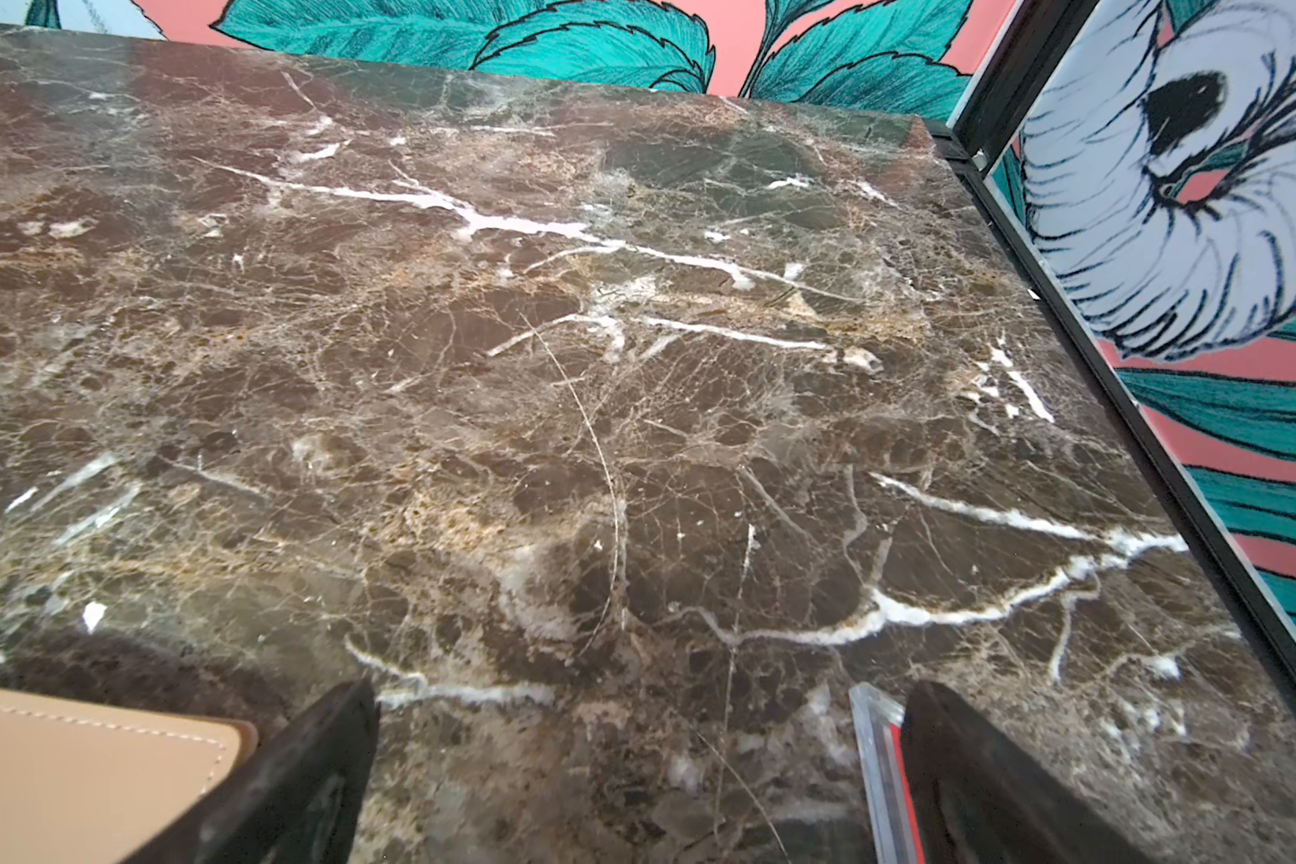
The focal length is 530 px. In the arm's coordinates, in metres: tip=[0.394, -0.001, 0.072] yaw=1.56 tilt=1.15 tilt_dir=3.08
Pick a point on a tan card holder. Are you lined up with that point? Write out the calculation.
Tan card holder: pixel (18, 776)
Going straight down, the gripper lands at: (609, 762)
Offset right in the picture: about -0.134 m
Offset up in the picture: about -0.004 m
Picture right, in the arm's axes = (cos(yaw), sin(yaw)) = (cos(1.56), sin(1.56)) = (0.011, 1.000)
Picture up, in the arm's axes = (-sin(yaw), cos(yaw)) = (-1.000, 0.011)
Move = offset right * picture right + offset up * picture up = -0.134 * (0.011, 1.000) + (-0.004) * (-1.000, 0.011) = (0.003, -0.134) m
New position = tip + move = (0.394, -0.001) + (0.003, -0.134) = (0.397, -0.135) m
Distance to move = sqrt(0.003^2 + (-0.134)^2) = 0.134 m
Lined up (within 0.02 m)? 0.134 >= 0.02, so no
